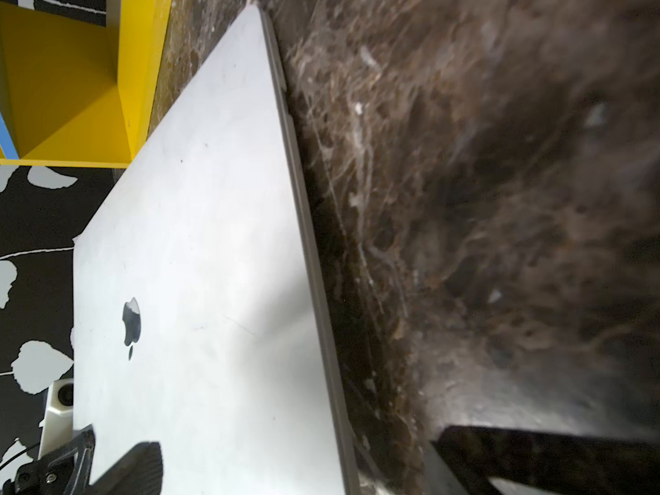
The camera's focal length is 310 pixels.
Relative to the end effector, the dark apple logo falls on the left.
